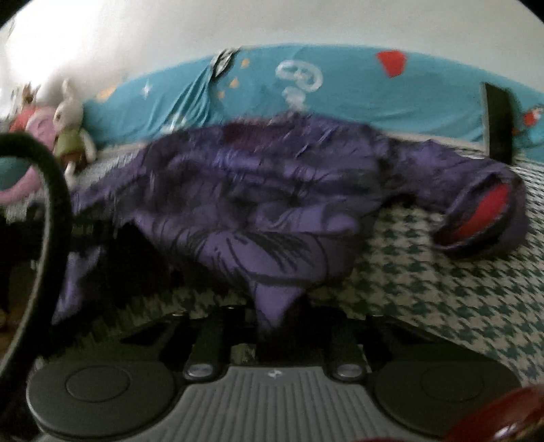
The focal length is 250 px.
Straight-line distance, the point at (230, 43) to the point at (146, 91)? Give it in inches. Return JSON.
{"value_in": 9.1}

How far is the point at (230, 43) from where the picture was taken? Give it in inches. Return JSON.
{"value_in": 18.2}

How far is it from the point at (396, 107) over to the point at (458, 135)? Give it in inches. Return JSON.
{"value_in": 5.5}

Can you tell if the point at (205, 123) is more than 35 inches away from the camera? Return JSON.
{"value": false}

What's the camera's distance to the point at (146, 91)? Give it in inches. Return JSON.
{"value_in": 19.1}

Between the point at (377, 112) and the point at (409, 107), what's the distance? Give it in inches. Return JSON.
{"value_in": 2.6}

